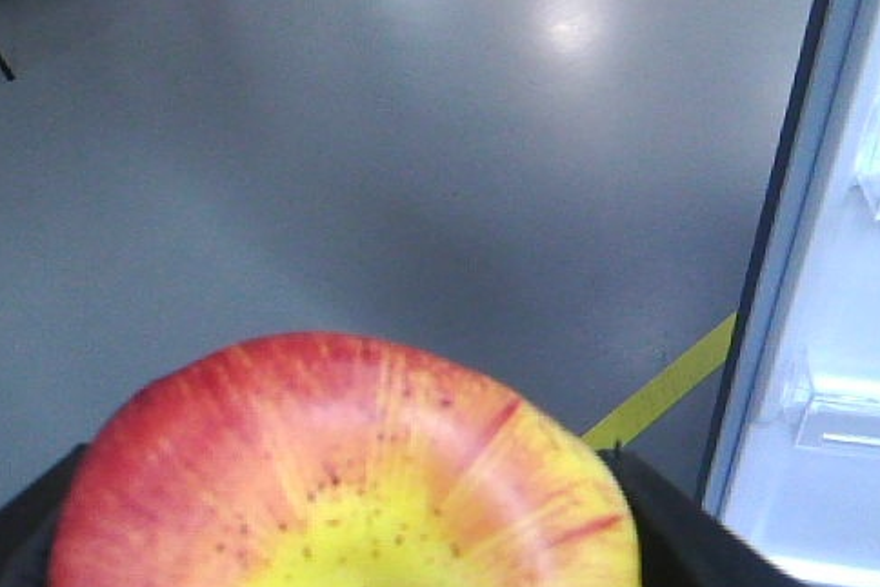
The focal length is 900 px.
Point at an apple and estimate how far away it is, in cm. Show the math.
Pixel: (331, 542)
Edges: (55, 542), (635, 542)
Size in the image = 635 − 55 = 580 px
True size ≈ 6.0 cm
Depth = focal length × true size ÷ size in the image = 900 × 6.0 ÷ 580 = 9.3 cm
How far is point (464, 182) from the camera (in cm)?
192.1
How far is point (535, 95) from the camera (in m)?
2.151
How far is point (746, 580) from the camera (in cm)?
8.4
